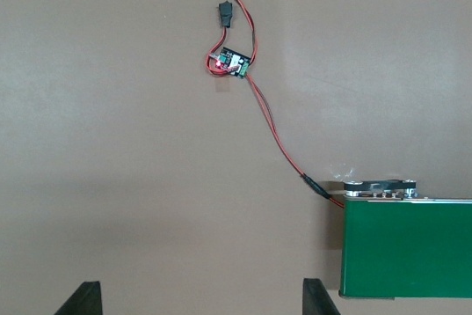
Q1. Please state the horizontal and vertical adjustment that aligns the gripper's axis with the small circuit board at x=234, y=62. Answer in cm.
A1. 2.3 right / 18.2 up

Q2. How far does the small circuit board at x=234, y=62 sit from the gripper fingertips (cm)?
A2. 43.6

